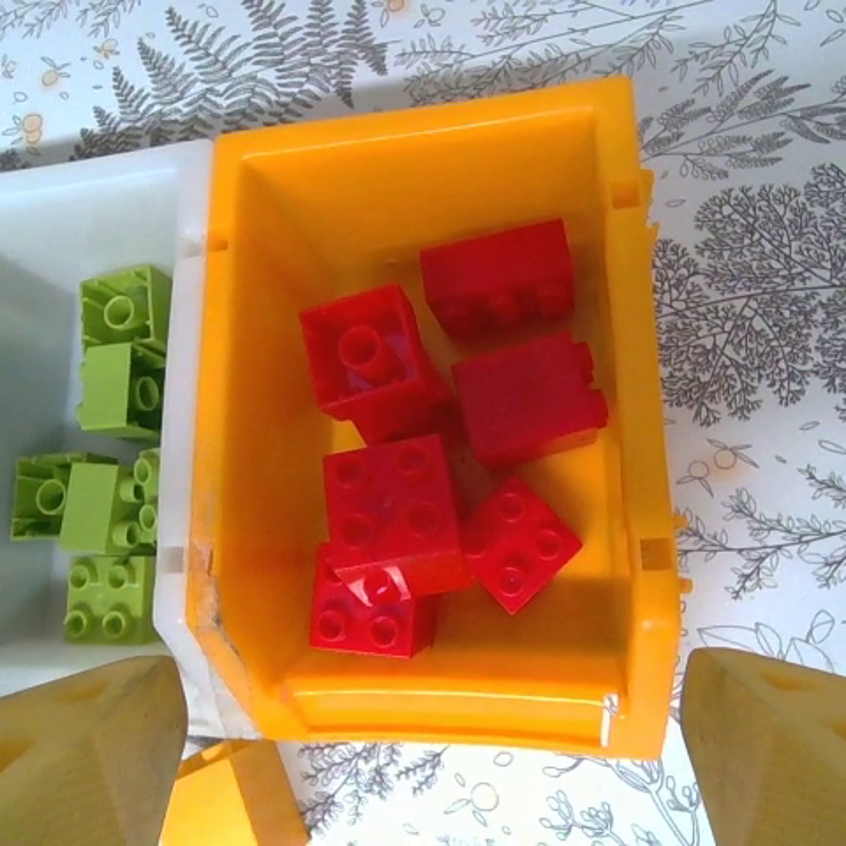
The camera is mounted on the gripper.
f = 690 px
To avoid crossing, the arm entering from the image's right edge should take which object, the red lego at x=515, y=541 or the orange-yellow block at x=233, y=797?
the red lego
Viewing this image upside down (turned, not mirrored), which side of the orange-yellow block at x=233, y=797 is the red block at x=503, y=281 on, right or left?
left
